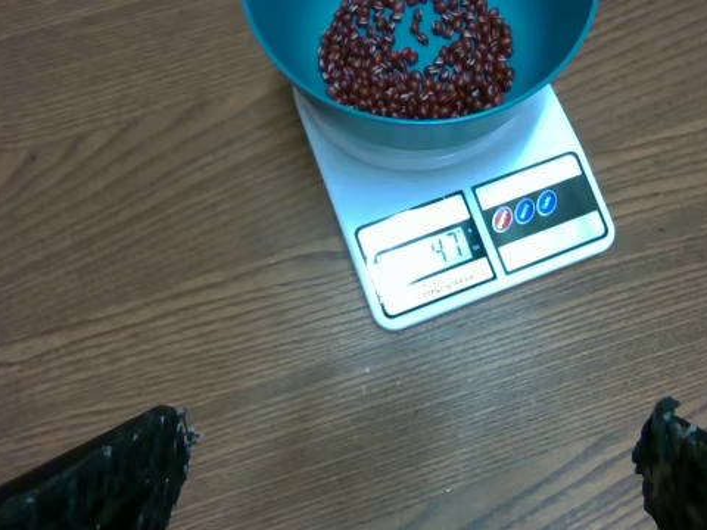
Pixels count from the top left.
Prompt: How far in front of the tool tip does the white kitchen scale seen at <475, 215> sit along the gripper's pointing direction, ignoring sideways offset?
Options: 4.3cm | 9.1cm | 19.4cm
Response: 19.4cm

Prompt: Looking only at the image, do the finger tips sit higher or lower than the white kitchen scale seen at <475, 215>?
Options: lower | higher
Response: lower

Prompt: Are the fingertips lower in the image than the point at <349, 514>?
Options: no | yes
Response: no

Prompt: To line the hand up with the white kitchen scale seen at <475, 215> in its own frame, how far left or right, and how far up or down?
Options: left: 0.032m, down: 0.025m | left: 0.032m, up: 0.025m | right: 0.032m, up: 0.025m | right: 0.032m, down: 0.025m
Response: right: 0.032m, down: 0.025m

